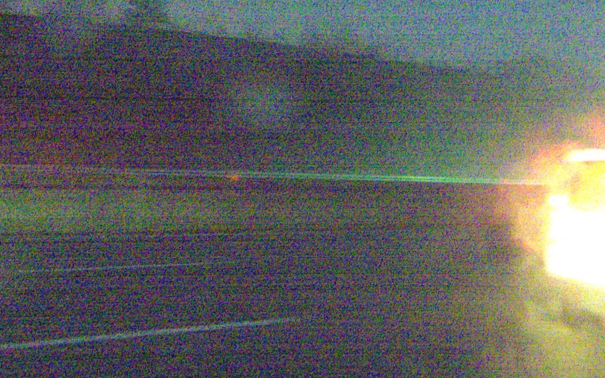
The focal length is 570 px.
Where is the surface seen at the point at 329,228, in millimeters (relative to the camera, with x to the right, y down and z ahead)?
(692, 938, 14383)

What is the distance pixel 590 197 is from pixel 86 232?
11.5 metres

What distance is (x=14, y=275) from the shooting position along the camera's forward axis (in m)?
7.97

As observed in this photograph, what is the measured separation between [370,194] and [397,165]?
30299mm

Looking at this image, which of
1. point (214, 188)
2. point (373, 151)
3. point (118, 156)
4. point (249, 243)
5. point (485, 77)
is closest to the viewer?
point (249, 243)

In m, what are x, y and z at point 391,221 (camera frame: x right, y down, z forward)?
(2.56, 0.89, 16.09)

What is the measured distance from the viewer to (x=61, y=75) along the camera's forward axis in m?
46.7

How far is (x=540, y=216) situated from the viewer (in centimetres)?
420

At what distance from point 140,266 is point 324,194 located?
7472 millimetres

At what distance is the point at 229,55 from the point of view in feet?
162

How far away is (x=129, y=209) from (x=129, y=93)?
3002 cm

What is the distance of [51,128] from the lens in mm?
40386

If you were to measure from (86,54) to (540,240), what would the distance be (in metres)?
42.1

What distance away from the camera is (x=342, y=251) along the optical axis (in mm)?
10161

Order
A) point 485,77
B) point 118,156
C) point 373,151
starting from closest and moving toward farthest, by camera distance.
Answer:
point 118,156
point 373,151
point 485,77

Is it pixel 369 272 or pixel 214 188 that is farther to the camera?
pixel 214 188

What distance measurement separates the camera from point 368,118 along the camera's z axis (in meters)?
47.6

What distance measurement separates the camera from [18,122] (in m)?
39.1

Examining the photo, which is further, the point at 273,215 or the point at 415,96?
the point at 415,96

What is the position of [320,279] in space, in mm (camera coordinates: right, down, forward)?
(260, 1166, 7704)

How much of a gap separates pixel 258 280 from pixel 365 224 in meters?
8.53

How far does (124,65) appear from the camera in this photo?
47314mm
